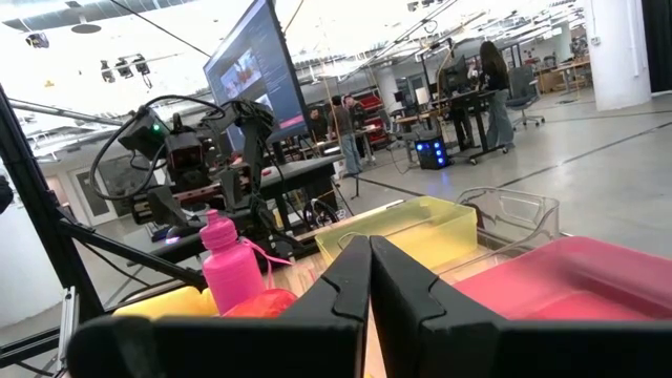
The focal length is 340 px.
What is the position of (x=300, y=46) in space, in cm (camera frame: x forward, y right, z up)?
(528.2, -55.2, 223.6)

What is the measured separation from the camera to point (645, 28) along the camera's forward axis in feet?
15.79

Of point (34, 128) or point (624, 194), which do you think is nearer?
point (624, 194)

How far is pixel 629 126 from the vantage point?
4294 millimetres

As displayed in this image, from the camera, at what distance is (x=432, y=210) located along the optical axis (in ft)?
2.31

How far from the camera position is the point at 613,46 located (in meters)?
4.74

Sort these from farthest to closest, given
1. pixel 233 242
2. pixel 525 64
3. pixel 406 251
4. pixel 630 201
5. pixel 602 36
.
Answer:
pixel 525 64
pixel 602 36
pixel 630 201
pixel 406 251
pixel 233 242

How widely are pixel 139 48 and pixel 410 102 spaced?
13.589 feet

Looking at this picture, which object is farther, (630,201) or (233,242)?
(630,201)

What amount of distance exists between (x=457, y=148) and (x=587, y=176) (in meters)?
2.47

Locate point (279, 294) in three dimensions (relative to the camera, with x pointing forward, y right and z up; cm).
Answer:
(39.3, -6.5, -12.1)

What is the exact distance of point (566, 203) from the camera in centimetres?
273.1

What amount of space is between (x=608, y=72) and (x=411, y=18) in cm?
299.5

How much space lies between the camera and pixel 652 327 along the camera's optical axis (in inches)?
1.33

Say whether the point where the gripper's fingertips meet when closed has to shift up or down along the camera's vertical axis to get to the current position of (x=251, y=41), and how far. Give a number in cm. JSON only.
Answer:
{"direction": "up", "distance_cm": 52.3}

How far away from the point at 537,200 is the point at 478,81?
460.2 centimetres

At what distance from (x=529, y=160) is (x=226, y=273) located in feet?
14.79

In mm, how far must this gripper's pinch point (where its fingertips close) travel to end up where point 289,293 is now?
319

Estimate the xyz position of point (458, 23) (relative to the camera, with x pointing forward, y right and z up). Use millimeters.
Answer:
(5462, 1976, 2696)

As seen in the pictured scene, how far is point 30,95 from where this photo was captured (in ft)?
13.38

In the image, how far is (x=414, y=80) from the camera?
576.4 centimetres

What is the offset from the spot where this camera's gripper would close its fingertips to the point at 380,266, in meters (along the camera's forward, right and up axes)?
(-0.025, 0.000, 0.000)

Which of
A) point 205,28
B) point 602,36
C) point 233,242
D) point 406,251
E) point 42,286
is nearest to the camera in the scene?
point 233,242

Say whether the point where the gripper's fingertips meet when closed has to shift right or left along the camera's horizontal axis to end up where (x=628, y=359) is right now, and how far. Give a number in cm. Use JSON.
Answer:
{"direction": "right", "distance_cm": 2.0}

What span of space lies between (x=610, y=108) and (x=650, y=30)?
3.692ft

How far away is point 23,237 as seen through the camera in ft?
11.45
